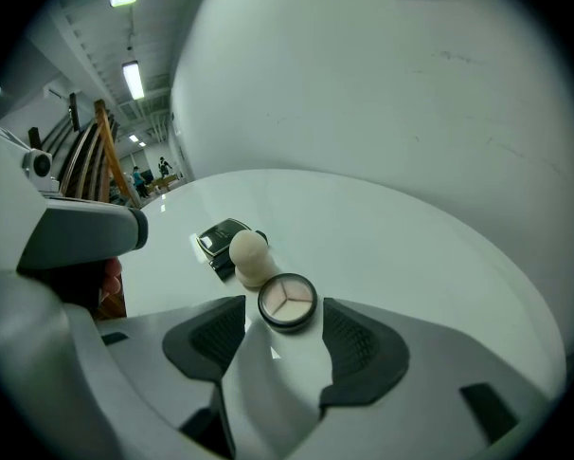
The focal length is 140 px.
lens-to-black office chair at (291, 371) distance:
Can't see any black office chair.
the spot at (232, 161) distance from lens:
89.2 cm.
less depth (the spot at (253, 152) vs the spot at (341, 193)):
The spot at (341, 193).
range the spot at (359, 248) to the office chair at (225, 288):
No office chair in view.
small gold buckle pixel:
Small gold buckle not visible.
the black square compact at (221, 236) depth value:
18.3 cm.
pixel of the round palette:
(288, 302)
